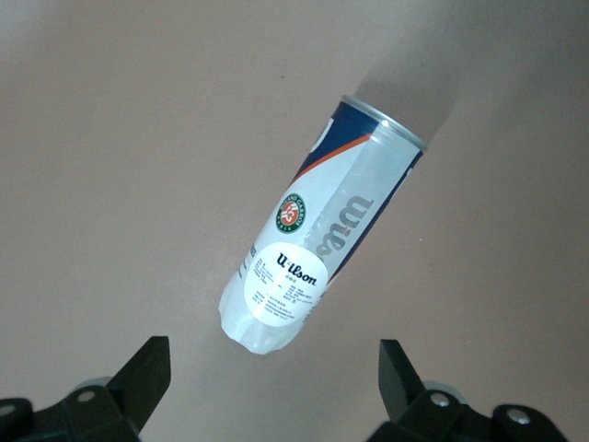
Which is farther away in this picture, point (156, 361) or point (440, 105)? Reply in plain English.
point (440, 105)
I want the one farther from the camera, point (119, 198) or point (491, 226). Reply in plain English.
Point (119, 198) is the farther one.
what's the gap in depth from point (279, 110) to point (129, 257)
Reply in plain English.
by 57 millimeters
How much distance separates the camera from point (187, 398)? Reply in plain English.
Looks like 399 millimeters.
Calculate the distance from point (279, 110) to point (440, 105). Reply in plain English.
Looks like 135 millimeters.
